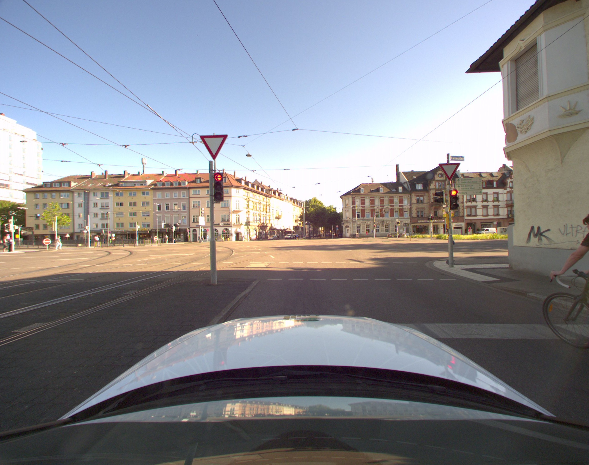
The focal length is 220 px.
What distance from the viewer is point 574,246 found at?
2.71 meters

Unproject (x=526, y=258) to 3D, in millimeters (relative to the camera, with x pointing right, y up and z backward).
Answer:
(7350, -858, -7104)

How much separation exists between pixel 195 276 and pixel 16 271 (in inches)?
365

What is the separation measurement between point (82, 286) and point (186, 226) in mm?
57039

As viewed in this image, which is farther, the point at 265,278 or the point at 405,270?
the point at 405,270

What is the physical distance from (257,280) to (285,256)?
6349 millimetres

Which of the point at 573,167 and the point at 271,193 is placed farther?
the point at 271,193

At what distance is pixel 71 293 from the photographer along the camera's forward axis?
5565mm

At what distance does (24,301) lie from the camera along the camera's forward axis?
4909mm

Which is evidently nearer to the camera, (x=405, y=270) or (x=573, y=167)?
(x=573, y=167)

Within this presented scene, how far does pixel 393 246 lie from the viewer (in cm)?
1983

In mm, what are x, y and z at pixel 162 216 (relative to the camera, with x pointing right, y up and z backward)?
(-35972, 3864, -58406)

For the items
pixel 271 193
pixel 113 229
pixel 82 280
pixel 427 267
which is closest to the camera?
pixel 82 280

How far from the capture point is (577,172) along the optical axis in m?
5.77

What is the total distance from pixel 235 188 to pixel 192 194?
11.4m

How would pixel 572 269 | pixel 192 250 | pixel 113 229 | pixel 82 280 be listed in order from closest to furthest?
1. pixel 572 269
2. pixel 82 280
3. pixel 192 250
4. pixel 113 229

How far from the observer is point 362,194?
5695cm

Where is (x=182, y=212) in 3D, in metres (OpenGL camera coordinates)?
(-30.64, 4.94, -58.31)

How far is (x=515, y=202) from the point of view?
24.6ft

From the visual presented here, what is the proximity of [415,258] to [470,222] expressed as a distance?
58658 mm

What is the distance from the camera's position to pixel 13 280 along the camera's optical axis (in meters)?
7.60

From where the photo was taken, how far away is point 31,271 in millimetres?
9612

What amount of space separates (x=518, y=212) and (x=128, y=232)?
234 feet
